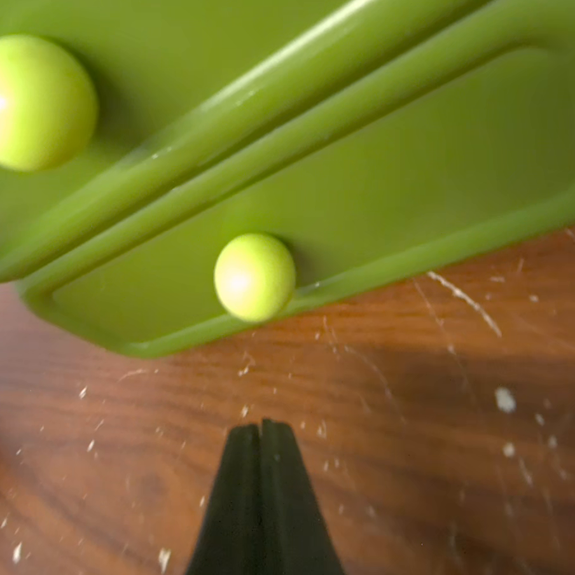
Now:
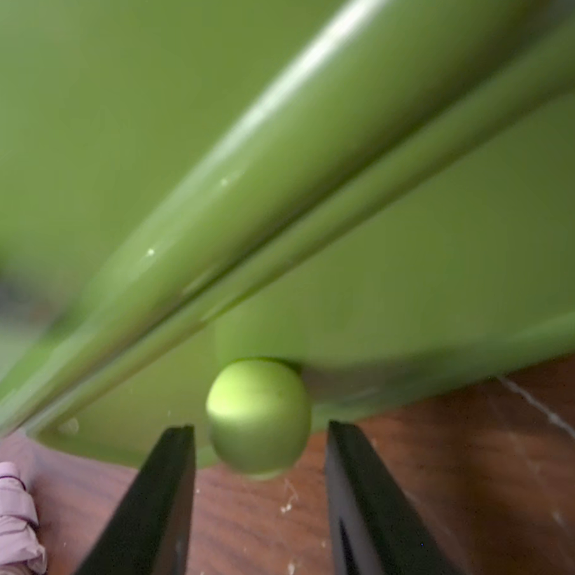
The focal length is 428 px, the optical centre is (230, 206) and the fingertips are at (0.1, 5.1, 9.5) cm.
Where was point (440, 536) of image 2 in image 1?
[367, 372]
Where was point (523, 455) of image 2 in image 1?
[434, 315]
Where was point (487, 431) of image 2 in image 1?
[411, 304]
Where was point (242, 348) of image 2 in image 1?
[248, 224]
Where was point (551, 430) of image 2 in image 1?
[454, 299]
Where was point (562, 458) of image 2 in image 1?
[458, 315]
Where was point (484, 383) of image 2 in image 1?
[417, 275]
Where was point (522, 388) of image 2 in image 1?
[439, 276]
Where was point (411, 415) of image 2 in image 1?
[357, 299]
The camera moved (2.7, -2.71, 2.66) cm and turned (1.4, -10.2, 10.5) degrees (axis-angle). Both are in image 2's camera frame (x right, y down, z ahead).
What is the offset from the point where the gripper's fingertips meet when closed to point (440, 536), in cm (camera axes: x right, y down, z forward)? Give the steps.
In image 1: (367, 372)
Lens distortion: small
With the camera's turn undone = (367, 372) rotated by (-1.4, 10.2, -10.5) degrees = (491, 361)
Disparity in y = 361 - 536 = -175 px
Pixels from centre = 361 - 206 = 155 px
Depth = (focal length * move down - pixels from centre * move ahead) / disparity = (428 * (-2.71) - 155 * 2.66) / (-175) = (-1159.88 - 412.3) / (-175) = -1572.18 / (-175) = 9.0 cm
Right of the camera ~ 4.4 cm
Down from the camera ~ 6.5 cm
Offset = (right, down, depth) - fingertips = (4.4, 6.5, 9.0) - (0.1, 5.1, 9.5) = (4.3, 1.4, -0.5) cm
Would the fingertips close on that exact spot? maybe
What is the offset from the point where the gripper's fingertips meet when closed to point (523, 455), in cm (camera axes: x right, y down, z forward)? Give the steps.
In image 1: (434, 315)
Lens distortion: small
With the camera's turn undone = (434, 315) rotated by (-1.4, 10.2, -10.5) degrees = (559, 288)
Disparity in y = 288 - 455 = -167 px
Pixels from centre = 288 - 206 = 82 px
Depth = (focal length * move down - pixels from centre * move ahead) / disparity = (428 * (-2.71) - 82 * 2.66) / (-167) = (-1159.88 - 218.12) / (-167) = -1378 / (-167) = 8.3 cm
Right of the camera ~ 5.7 cm
Down from the camera ~ 4.5 cm
Offset = (right, down, depth) - fingertips = (5.7, 4.5, 8.3) - (0.1, 5.1, 9.5) = (5.6, -0.6, -1.2) cm
Would the fingertips close on that exact spot? no
